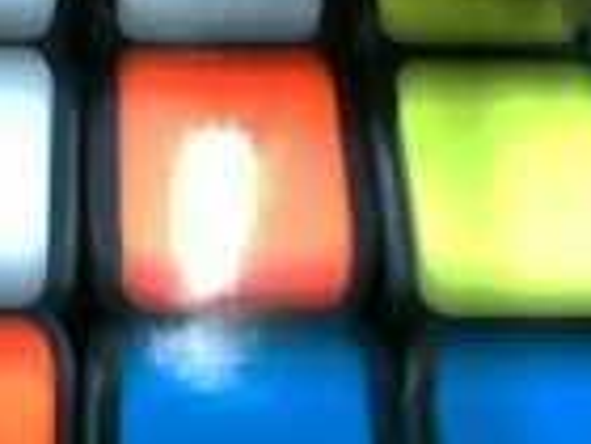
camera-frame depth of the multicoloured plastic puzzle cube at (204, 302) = 6.9 centimeters
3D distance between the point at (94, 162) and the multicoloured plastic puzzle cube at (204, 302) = 1.4 centimeters
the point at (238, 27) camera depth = 7.6 centimeters
